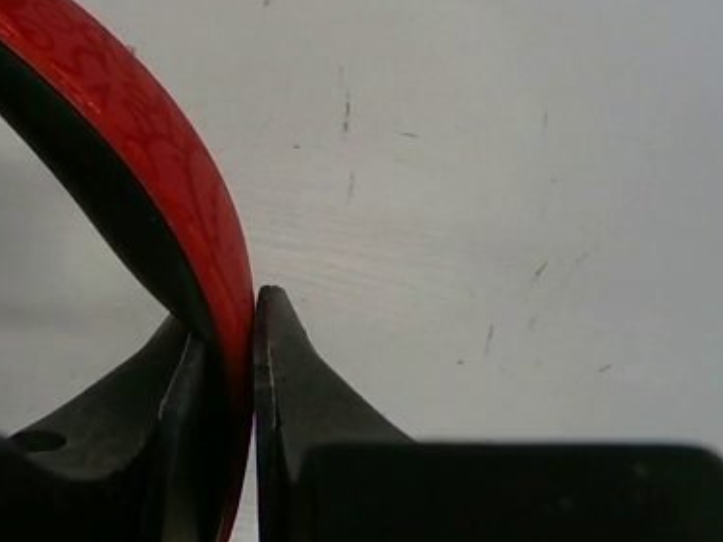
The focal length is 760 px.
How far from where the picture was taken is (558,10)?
16.03 inches

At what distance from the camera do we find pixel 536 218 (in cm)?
40.2

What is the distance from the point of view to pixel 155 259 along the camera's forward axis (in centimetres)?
10.3

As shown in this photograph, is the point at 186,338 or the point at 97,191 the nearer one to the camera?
the point at 97,191

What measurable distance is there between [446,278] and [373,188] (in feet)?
0.193

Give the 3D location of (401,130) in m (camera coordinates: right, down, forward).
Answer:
(0.020, -0.072, 0.386)

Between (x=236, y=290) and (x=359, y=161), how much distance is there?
0.909 feet

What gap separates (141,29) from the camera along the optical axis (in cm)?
35.6

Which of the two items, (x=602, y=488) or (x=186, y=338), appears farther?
(x=186, y=338)

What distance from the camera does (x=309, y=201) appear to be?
37.4 cm

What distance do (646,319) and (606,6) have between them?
0.550 feet

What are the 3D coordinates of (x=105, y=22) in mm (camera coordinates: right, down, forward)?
(-126, -122, 352)

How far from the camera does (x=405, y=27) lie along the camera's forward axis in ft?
1.270

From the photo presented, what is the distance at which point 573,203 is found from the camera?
0.407 m

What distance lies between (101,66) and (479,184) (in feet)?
1.018

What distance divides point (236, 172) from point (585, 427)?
22.0 centimetres

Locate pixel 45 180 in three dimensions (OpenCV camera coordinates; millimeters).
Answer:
(-151, -43, 344)

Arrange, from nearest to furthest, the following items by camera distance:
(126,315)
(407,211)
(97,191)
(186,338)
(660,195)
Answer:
1. (97,191)
2. (186,338)
3. (126,315)
4. (407,211)
5. (660,195)

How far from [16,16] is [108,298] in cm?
27.4

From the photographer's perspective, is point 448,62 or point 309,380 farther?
point 448,62

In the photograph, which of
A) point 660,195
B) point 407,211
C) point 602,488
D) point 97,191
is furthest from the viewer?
point 660,195

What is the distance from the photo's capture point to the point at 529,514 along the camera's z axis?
0.035 metres

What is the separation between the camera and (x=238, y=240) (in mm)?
115
